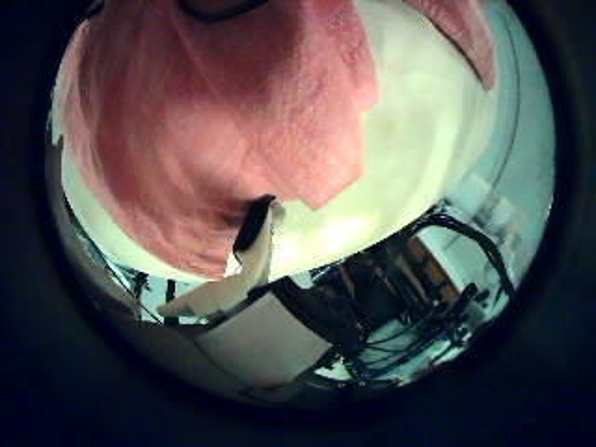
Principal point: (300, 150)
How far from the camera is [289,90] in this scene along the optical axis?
3.9cm

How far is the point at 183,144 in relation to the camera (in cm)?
4.2

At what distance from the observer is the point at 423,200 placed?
0.12 meters

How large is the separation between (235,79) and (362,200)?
9.0 cm

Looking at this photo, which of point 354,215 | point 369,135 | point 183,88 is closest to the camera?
point 183,88

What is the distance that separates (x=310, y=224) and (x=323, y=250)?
0.05 meters

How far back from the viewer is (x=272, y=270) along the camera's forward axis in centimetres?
10.3

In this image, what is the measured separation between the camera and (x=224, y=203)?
5.7cm

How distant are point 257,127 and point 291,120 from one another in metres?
0.01

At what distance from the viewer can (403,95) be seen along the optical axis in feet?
0.18

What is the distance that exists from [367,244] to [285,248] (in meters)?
0.10

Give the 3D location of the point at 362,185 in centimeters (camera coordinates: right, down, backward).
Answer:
(3.5, 2.0, -7.5)

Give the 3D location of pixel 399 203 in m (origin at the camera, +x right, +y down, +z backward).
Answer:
(0.087, 0.047, -0.103)

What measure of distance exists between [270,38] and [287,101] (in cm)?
1.9

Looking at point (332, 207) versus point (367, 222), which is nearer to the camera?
point (332, 207)

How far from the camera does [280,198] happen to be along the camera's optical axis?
0.06 meters

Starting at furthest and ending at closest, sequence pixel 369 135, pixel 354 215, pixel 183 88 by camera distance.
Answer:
pixel 354 215, pixel 369 135, pixel 183 88

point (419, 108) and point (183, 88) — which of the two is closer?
point (183, 88)

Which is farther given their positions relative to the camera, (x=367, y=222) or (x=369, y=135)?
(x=367, y=222)

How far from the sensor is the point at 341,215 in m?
0.08

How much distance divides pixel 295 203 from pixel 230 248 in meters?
0.06

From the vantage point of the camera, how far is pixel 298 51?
0.114 ft

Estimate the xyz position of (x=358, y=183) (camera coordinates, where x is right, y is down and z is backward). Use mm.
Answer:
(32, 18, -73)
